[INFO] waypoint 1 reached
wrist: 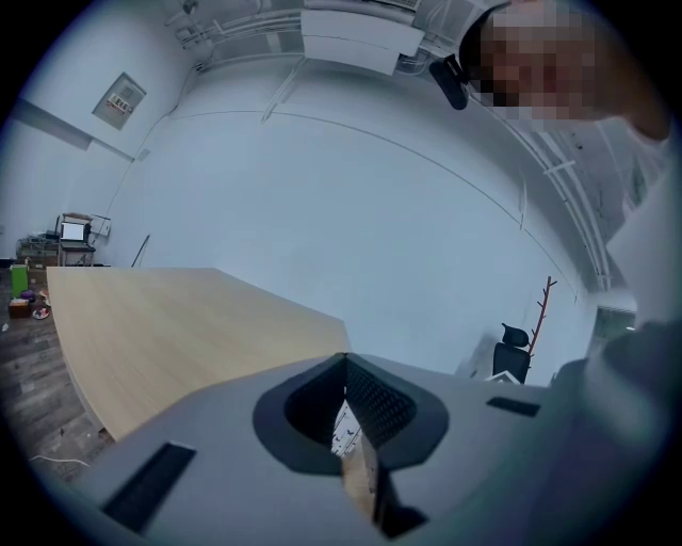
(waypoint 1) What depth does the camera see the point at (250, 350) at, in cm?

About 38.4 cm

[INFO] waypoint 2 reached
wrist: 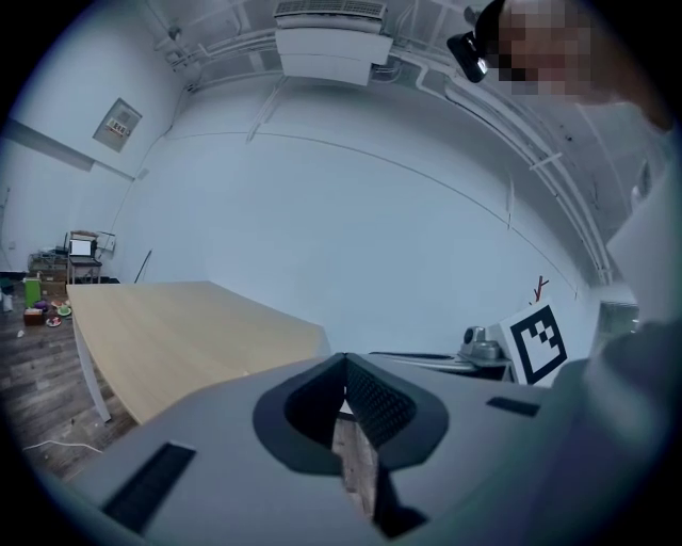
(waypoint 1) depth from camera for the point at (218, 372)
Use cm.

About 25.8 cm

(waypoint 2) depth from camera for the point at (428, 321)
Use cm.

About 107.6 cm

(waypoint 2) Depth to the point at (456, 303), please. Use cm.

About 107.6 cm

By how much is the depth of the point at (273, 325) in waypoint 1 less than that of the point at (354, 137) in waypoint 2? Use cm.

48.4 cm

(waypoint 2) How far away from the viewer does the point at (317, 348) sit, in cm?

About 77.3 cm

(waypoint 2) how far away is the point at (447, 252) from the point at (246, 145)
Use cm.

About 187.5 cm

